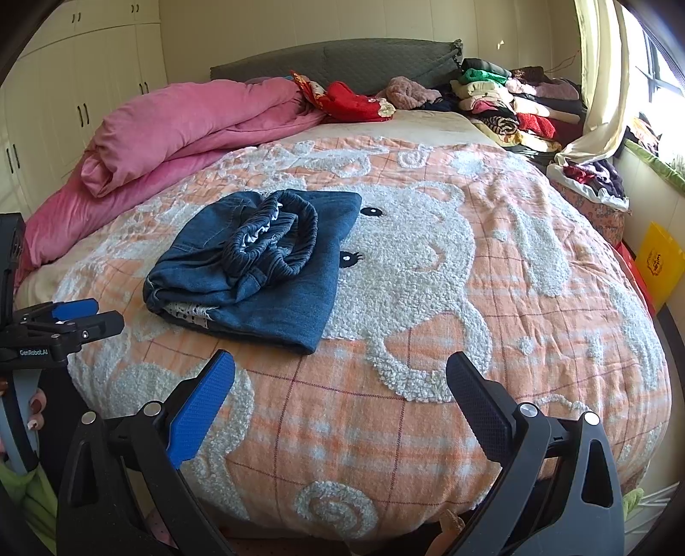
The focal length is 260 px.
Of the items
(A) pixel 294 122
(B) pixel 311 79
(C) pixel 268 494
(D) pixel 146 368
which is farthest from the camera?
(B) pixel 311 79

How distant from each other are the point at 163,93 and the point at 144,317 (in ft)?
1.997

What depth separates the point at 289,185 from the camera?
16.67 inches

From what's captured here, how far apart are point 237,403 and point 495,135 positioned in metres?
1.673

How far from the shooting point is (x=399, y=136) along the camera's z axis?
0.746 meters

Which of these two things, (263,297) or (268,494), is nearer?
(268,494)

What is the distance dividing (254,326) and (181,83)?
2.401 feet

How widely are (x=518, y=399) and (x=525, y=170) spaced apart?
1.947 feet

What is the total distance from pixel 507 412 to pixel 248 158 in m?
0.685

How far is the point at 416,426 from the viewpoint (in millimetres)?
149

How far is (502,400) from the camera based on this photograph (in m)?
0.067

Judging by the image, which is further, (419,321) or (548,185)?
(548,185)

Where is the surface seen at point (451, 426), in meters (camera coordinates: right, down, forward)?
(0.073, 0.098, 0.144)

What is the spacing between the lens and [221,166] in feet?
1.891

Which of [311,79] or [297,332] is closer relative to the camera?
[297,332]

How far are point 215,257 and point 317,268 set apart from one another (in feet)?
0.300

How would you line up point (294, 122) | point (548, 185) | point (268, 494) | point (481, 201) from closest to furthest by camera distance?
point (268, 494) < point (481, 201) < point (548, 185) < point (294, 122)

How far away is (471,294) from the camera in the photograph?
0.717 feet

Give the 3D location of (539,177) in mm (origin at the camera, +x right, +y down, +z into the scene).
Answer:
(485, -251, 480)

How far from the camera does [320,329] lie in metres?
0.191

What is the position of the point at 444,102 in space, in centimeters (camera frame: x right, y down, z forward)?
(66.3, -114.1, 133.9)

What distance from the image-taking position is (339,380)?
0.584 feet

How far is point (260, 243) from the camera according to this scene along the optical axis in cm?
20.8
